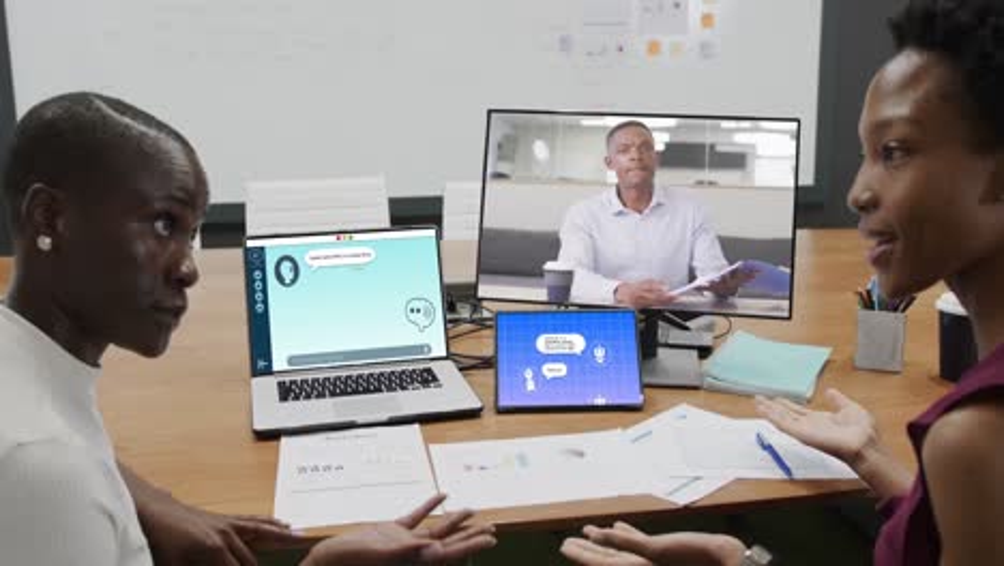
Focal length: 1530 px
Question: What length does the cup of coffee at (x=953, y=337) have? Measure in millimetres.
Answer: 149 mm.

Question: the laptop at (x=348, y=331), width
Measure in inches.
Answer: 14.7 in.

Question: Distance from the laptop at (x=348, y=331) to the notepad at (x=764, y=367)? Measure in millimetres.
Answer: 711 mm.

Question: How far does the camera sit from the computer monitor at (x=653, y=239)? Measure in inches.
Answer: 98.6 in.

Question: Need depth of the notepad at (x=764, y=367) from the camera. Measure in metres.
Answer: 2.609 m.

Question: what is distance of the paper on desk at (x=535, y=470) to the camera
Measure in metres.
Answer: 2.229 m.

